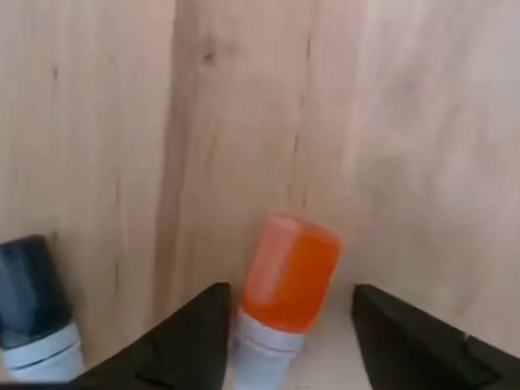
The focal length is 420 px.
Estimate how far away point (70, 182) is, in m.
0.11
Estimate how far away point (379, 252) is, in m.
0.11
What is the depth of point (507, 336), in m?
0.11
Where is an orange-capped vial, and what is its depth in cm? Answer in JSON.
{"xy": [292, 268], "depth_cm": 9.5}
